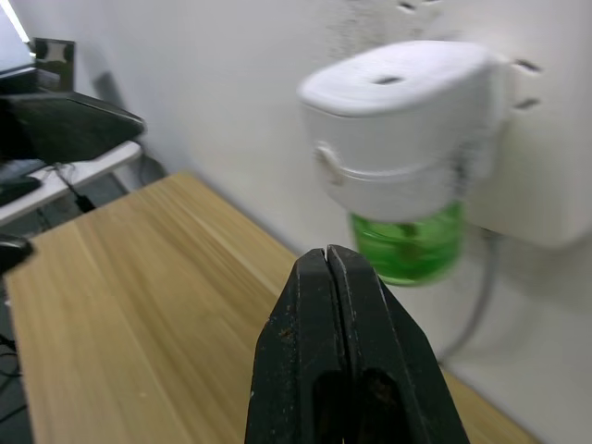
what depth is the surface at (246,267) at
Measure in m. Approx. 0.428 metres
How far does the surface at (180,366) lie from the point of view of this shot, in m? Approx. 0.340 metres
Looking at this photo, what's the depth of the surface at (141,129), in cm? Approx. 14.1 centimetres
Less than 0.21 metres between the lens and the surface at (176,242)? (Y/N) N
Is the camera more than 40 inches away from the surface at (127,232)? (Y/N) N
